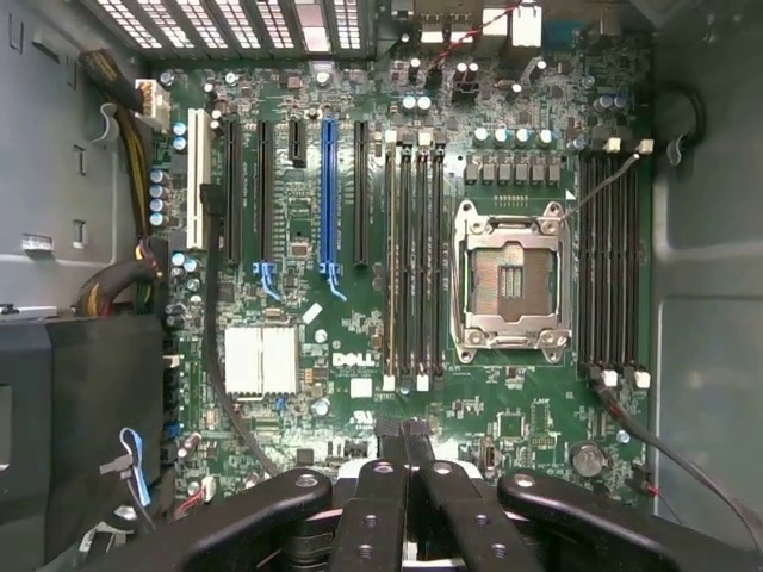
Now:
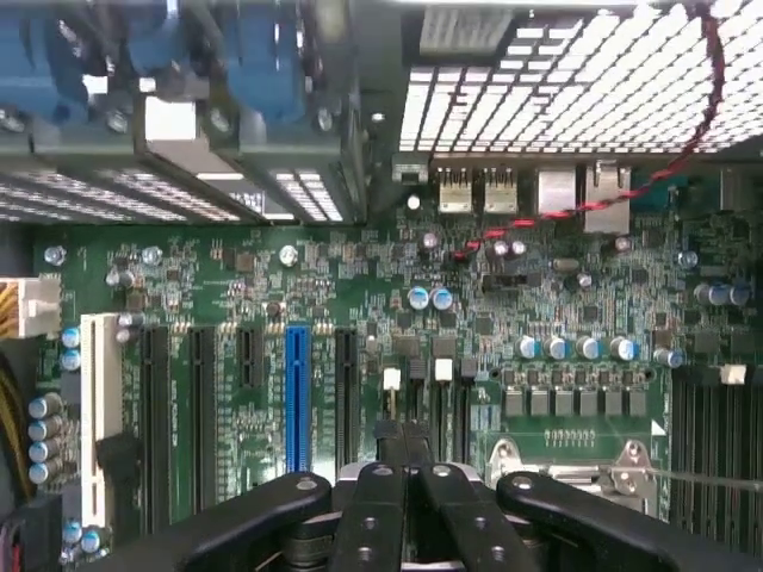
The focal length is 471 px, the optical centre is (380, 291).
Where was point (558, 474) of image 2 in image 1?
[502, 221]
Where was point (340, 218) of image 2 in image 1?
[358, 45]
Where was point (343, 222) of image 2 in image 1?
[360, 52]
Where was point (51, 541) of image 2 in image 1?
[165, 262]
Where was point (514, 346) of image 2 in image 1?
[472, 137]
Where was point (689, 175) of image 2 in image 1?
[588, 22]
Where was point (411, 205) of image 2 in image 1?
[404, 39]
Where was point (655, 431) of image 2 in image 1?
[568, 197]
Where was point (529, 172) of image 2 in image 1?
[478, 12]
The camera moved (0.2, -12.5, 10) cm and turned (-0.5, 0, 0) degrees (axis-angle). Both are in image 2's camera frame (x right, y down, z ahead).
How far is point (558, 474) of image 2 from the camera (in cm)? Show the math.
Match in image 1: (502, 221)
Lens distortion: small
Without the rotation = (502, 221) rotated by (0.5, 0, 0) degrees = (502, 217)
Parallax in y = 217 - 474 = -257 px
Pixels from centre = 217 - 291 = -74 px
Depth = (focal length * move down - pixels from centre * move ahead) / parallax = (471 * (-12.5) - (-74) * 10) / (-257) = (-5887.5 - (-740)) / (-257) = -5147.5 / (-257) = 20.0 cm
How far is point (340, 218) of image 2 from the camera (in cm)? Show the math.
Match in image 1: (358, 45)
Lens distortion: small
Without the rotation = (358, 45) rotated by (0.5, 0, 0) degrees = (358, 40)
Parallax in y = 40 - 218 = -178 px
Pixels from centre = 40 - 291 = -251 px
Depth = (focal length * move down - pixels from centre * move ahead) / parallax = (471 * (-12.5) - (-251) * 10) / (-178) = (-5887.5 - (-2510)) / (-178) = -3377.5 / (-178) = 19.0 cm
